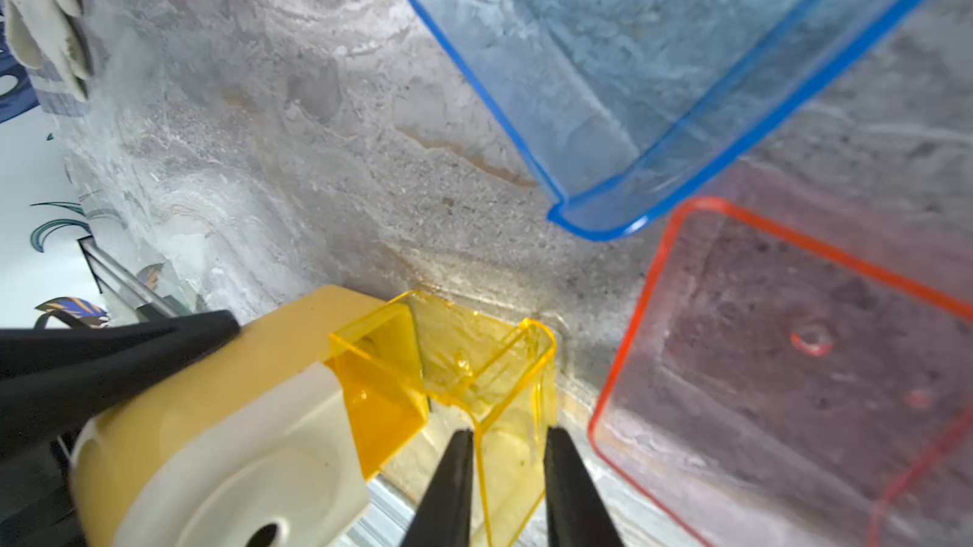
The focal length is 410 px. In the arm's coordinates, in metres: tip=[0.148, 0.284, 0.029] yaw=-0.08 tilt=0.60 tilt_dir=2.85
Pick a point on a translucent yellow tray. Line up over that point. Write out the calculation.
Translucent yellow tray: at (423, 351)
Going straight down, the gripper lands at: (521, 447)
Gap right in the picture ≈ -0.045 m
Gap up in the picture ≈ -0.001 m
Picture right, in the arm's axes = (cos(yaw), sin(yaw)) = (cos(-0.08), sin(-0.08)) = (0.997, -0.080)
Picture up, in the arm's axes = (-sin(yaw), cos(yaw)) = (0.080, 0.997)
Move = gap right * picture right + gap up * picture up = -0.045 * (0.997, -0.080) + (-0.001) * (0.080, 0.997) = (-0.045, 0.003) m
Target = tip + move = (0.148, 0.284) + (-0.045, 0.003) = (0.103, 0.287) m
Length of the move = sqrt((-0.045)^2 + 0.003^2) = 0.045 m
Already lined up (within 0.02 m)? 0.045 >= 0.02, so no
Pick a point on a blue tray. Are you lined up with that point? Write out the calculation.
Blue tray: at (643, 3)
Going straight down, the gripper lands at: (521, 447)
Gap right in the picture ≈ 0.013 m
Gap up in the picture ≈ 0.089 m
Picture right, in the arm's axes = (cos(yaw), sin(yaw)) = (cos(-0.08), sin(-0.08)) = (0.997, -0.080)
Picture up, in the arm's axes = (-sin(yaw), cos(yaw)) = (0.080, 0.997)
Move = gap right * picture right + gap up * picture up = 0.013 * (0.997, -0.080) + 0.089 * (0.080, 0.997) = (0.020, 0.088) m
Target = tip + move = (0.148, 0.284) + (0.020, 0.088) = (0.168, 0.372) m
Length of the move = sqrt(0.020^2 + 0.088^2) = 0.090 m
Lined up (within 0.02 m)? 0.090 >= 0.02, so no
